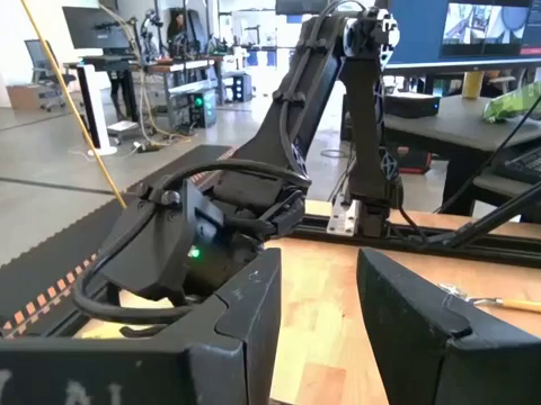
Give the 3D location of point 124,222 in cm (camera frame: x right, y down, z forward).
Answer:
(-9.6, 1.3, 24.4)

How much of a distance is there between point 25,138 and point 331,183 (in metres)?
3.727

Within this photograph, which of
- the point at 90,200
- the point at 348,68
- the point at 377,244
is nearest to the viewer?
the point at 348,68

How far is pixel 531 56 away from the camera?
1127mm

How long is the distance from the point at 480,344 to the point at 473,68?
119.9cm

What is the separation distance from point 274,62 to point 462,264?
17.732 feet

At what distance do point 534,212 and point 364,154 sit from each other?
414 millimetres

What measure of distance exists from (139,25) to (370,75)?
4.870 meters

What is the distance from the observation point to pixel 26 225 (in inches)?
99.92

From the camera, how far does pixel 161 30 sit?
15.635ft

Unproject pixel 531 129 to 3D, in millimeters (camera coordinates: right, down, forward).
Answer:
(630, -176, 846)

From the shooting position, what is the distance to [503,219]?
57.6 centimetres

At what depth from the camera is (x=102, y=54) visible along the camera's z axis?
160.84 inches

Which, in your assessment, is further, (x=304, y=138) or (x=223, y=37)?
(x=223, y=37)

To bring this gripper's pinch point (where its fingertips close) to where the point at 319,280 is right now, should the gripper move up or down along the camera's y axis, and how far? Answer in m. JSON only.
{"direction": "down", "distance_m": 0.104}

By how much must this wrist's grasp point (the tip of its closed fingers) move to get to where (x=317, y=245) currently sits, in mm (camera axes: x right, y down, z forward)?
(71, 60, 560)

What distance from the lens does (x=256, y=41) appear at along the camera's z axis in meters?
5.273

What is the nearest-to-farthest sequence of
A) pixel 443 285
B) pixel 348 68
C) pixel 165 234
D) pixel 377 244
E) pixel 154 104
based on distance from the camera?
pixel 165 234 < pixel 348 68 < pixel 443 285 < pixel 377 244 < pixel 154 104

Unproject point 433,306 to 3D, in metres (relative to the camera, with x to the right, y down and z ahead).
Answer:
(0.030, 0.019, 0.066)

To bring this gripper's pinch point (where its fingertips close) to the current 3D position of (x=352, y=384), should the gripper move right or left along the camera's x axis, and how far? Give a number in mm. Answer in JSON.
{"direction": "right", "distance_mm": 77}

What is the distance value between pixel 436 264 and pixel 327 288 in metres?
0.202

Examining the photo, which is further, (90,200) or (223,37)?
(223,37)

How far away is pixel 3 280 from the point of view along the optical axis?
197.5 cm

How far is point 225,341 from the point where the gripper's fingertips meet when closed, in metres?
0.055

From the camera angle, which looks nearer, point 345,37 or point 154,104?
point 345,37

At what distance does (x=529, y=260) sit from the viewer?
0.591m

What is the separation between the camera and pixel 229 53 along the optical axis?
524.5 cm
